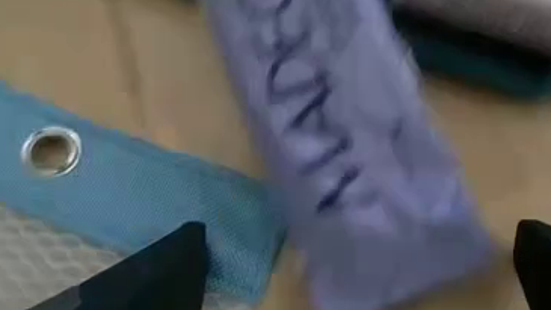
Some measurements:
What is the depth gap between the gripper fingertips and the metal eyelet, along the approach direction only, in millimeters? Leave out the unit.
9

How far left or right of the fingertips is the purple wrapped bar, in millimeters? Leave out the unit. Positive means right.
-8

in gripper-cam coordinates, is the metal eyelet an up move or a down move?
up

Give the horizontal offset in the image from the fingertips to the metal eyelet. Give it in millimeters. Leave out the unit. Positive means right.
-73

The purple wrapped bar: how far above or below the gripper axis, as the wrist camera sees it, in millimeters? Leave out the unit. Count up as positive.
+26

